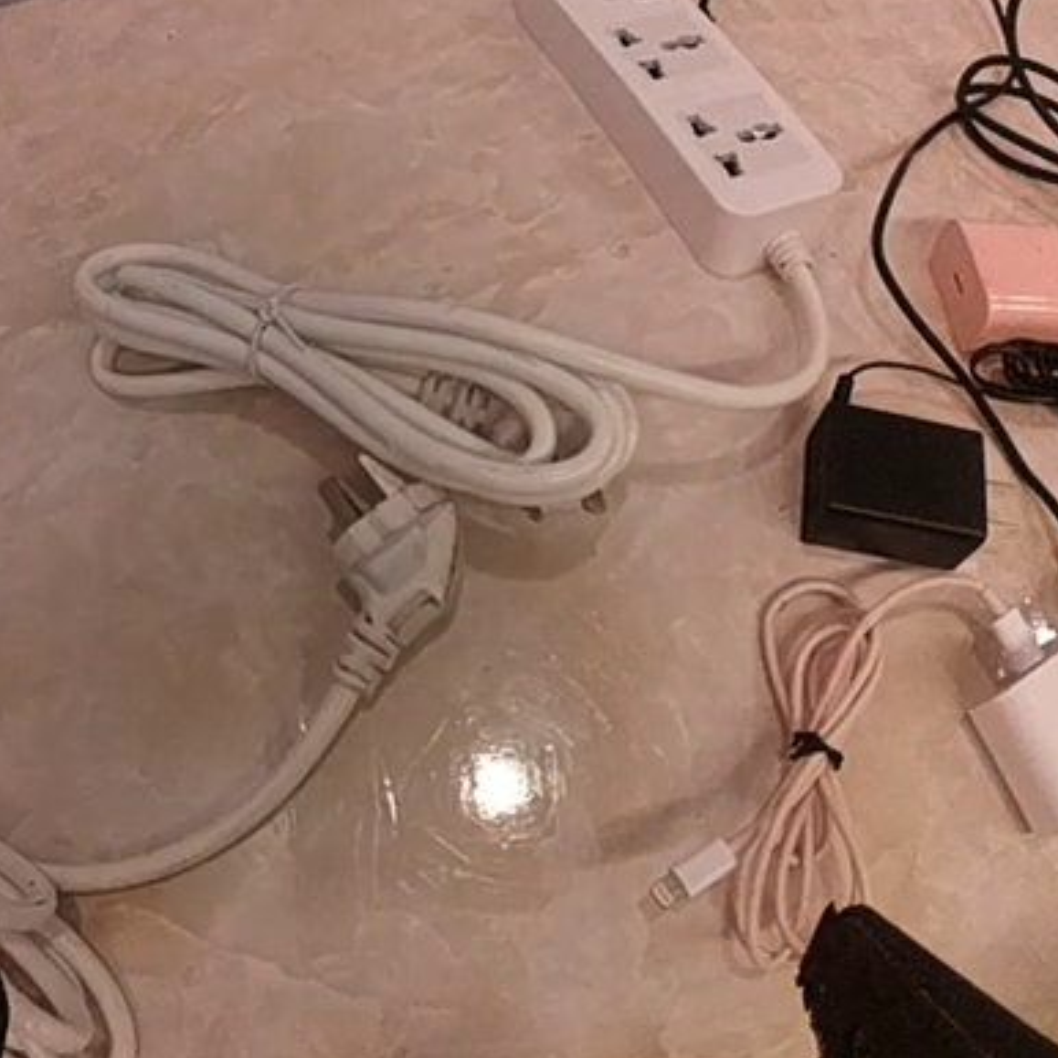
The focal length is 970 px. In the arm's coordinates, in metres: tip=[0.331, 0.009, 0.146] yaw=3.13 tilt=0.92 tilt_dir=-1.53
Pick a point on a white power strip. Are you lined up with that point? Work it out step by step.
White power strip: pixel (722, 152)
Spot straight below the gripper: (440, 963)
Offset right in the image ≈ 0.101 m
Offset up in the image ≈ 0.225 m
Image right, in the arm's axes = (cos(yaw), sin(yaw)) = (cos(3.13), sin(3.13)) = (-1.000, 0.012)
Image up, in the arm's axes = (-sin(yaw), cos(yaw)) = (-0.012, -1.000)
Move = offset right * image right + offset up * image up = 0.101 * (-1.000, 0.012) + 0.225 * (-0.012, -1.000) = (-0.104, -0.224) m
Target = tip + move = (0.331, 0.009) + (-0.104, -0.224) = (0.227, -0.215) m
Length of the move = sqrt((-0.104)^2 + (-0.224)^2) = 0.247 m
Lined up (within 0.02 m)? 0.247 >= 0.02, so no
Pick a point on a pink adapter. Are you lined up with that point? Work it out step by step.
Pink adapter: pixel (1007, 283)
Spot straight below the gripper: (440, 963)
Offset right in the image ≈ 0.189 m
Offset up in the image ≈ 0.174 m
Image right, in the arm's axes = (cos(yaw), sin(yaw)) = (cos(3.13), sin(3.13)) = (-1.000, 0.012)
Image up, in the arm's axes = (-sin(yaw), cos(yaw)) = (-0.012, -1.000)
Move = offset right * image right + offset up * image up = 0.189 * (-1.000, 0.012) + 0.174 * (-0.012, -1.000) = (-0.191, -0.172) m
Target = tip + move = (0.331, 0.009) + (-0.191, -0.172) = (0.140, -0.163) m
Length of the move = sqrt((-0.191)^2 + (-0.172)^2) = 0.257 m
Lined up (within 0.02 m)? 0.257 >= 0.02, so no
